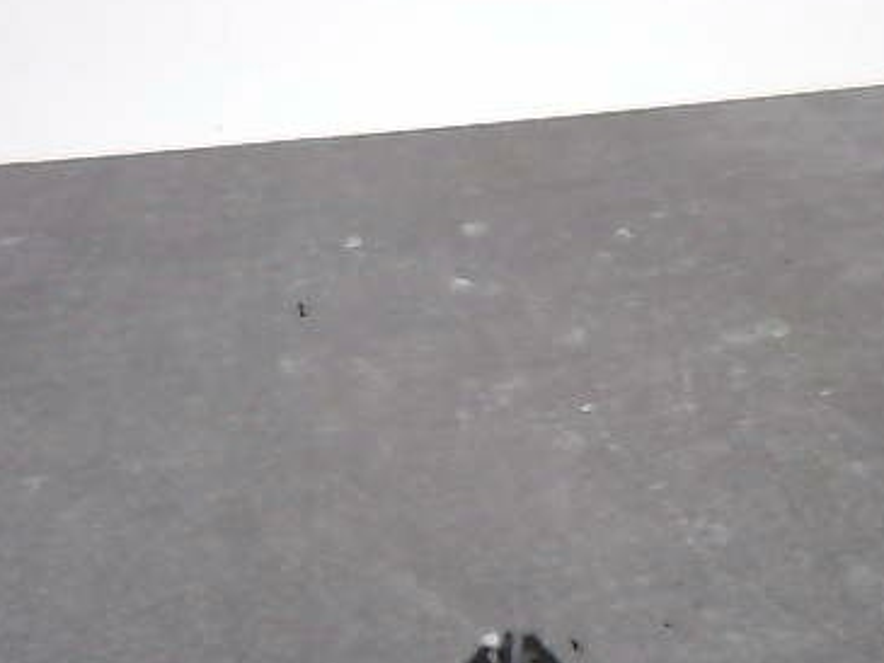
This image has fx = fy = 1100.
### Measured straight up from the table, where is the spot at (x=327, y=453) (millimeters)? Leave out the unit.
0

